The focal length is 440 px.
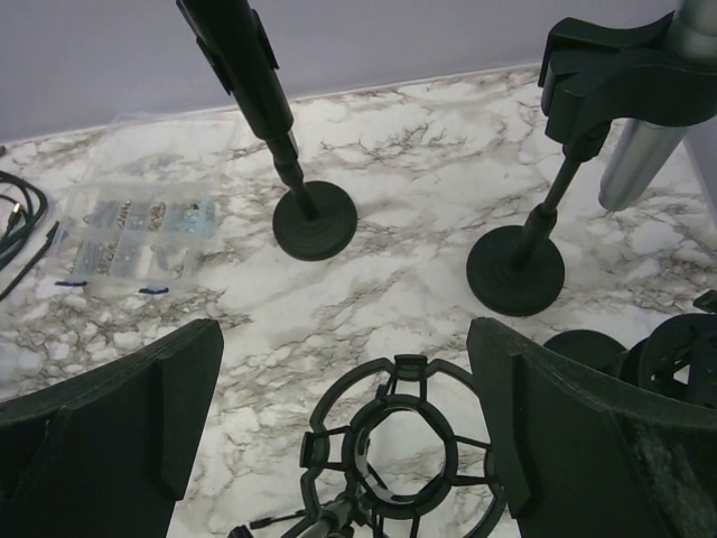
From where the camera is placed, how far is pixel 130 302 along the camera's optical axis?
0.570m

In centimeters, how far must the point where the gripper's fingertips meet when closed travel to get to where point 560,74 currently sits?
17.6

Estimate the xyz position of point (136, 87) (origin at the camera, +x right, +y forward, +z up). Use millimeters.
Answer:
(-324, 627, 264)

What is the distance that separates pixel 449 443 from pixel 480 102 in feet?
1.729

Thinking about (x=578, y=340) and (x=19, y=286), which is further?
(x=19, y=286)

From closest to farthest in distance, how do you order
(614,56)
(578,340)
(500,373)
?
(500,373)
(614,56)
(578,340)

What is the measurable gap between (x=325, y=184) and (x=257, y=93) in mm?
291

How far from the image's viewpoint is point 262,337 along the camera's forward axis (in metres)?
0.531

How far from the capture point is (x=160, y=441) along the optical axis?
0.342 ft

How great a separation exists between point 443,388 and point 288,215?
0.930 feet

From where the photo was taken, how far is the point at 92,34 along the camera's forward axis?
0.542m

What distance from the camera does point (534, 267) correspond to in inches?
19.62

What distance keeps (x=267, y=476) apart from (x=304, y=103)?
50.0 centimetres

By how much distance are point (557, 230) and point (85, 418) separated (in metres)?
0.539

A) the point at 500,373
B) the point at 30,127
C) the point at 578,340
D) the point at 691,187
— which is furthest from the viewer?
the point at 30,127

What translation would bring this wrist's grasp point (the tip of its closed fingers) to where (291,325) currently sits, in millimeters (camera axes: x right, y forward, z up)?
(-78, 382, -46)

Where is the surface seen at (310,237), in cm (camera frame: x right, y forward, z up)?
(-6.3, 55.2, 4.3)

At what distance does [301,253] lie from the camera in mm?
551

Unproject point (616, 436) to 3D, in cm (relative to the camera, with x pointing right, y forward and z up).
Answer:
(3.7, 6.3, -2.4)

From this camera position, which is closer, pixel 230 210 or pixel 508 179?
pixel 508 179

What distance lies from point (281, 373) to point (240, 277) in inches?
5.38

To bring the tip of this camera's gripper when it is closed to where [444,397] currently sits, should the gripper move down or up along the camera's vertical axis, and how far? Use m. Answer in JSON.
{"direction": "down", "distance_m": 0.118}

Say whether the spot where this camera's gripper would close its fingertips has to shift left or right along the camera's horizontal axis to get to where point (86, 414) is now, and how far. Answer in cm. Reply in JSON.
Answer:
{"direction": "left", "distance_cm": 4.3}

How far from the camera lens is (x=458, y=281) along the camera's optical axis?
522 mm

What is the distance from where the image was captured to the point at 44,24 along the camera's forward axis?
0.524m

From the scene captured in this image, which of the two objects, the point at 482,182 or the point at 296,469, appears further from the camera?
the point at 482,182

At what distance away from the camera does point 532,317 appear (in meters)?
0.497
